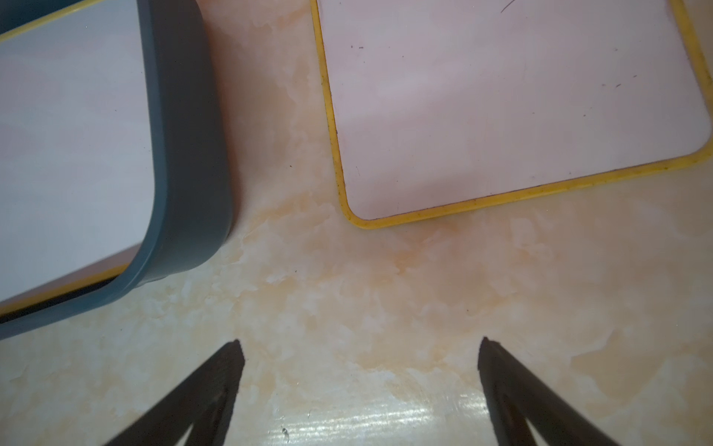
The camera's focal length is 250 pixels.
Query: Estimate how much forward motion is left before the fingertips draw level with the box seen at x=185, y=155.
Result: It's 0.076 meters.
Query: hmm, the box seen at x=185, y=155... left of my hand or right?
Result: Easy: left.
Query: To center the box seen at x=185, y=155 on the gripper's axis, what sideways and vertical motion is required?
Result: Shift 0.097 meters left and 0.055 meters up.
